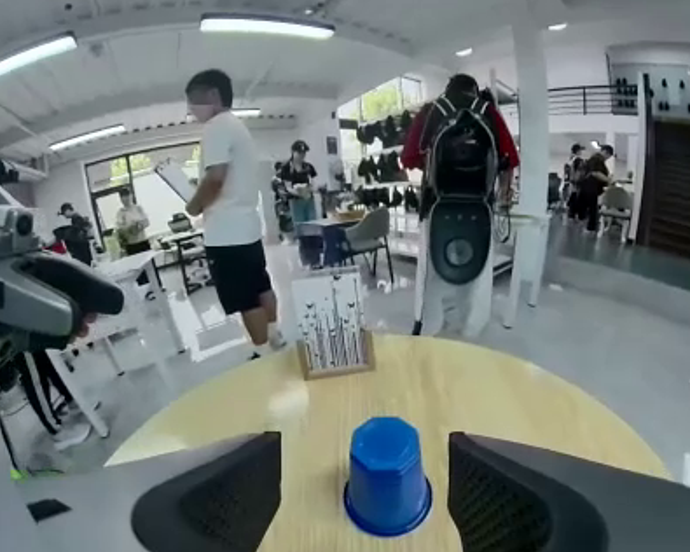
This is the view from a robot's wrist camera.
**Question:** Work out whether pixel 229,112 or pixel 194,303 is the more distant one.
(A) pixel 194,303
(B) pixel 229,112
**Answer:** A

**Question:** Between pixel 551,395 and pixel 324,233, what's the distance?
(A) 3.75 m
(B) 2.49 m
**Answer:** B

**Question:** How far off is pixel 551,395 from whoever took this picture?
(A) 0.24 m
(B) 0.52 m
**Answer:** A

**Question:** How far away does pixel 324,233 sit from the point where this was shot?
(A) 8.23 m
(B) 1.48 m
(C) 2.62 m
(D) 4.65 m
**Answer:** C

**Question:** How far does pixel 229,112 sit from pixel 194,303?
(A) 4.92 m
(B) 1.64 m
(C) 2.37 m
(D) 3.42 m
**Answer:** C

